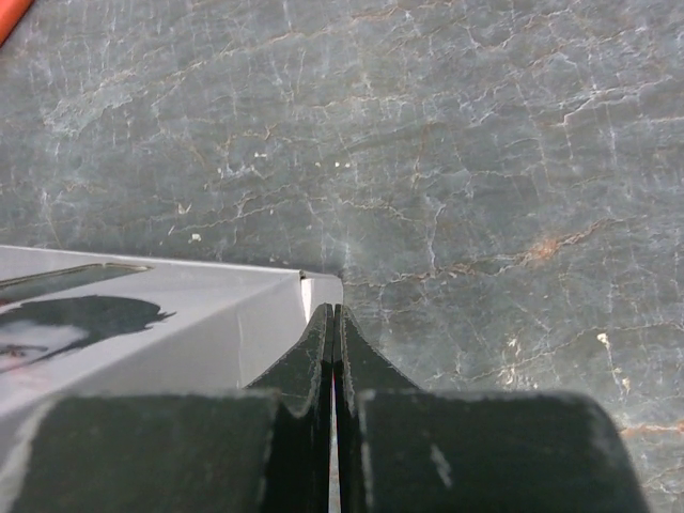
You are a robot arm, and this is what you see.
Tell me how far into the scene point column 214, row 187 sits, measured from the camera. I need it in cm.
About 30.3 centimetres

Tell me how far into the scene point column 518, row 73 sits, measured from the camera. I need it in cm.
About 24.3 centimetres

Tell me how far into the scene point column 532, row 182 sits, measured from the camera. I need it in cm.
About 23.8 centimetres

Tell me how far into the scene point column 653, row 253 sits, measured from the camera. I need it in cm.
About 21.8 centimetres

Tell me how far into the scene point column 25, row 221 sits, measured from the camera. I need it in cm.
About 36.2 centimetres

